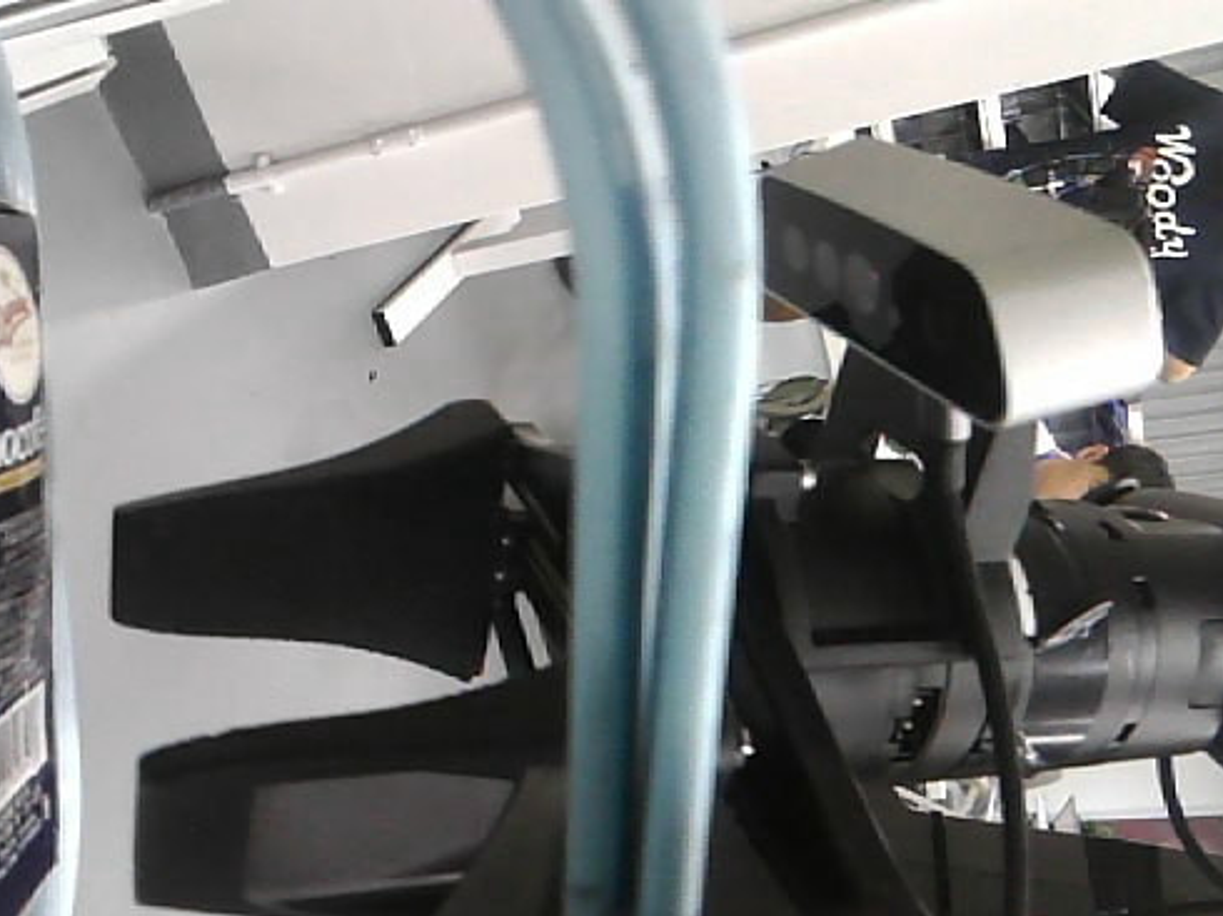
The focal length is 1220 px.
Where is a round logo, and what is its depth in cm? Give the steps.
Position in the image: (13, 350)
Edges: (12, 253), (12, 398)
Apparent size = 398 - 253 = 145 px
True size ≈ 2.6 cm
Depth = focal length * true size / apparent size = 1220 * 2.6 / 145 = 21.9 cm
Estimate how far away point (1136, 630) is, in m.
0.259
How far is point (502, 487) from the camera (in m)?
0.245
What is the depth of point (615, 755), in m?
0.086
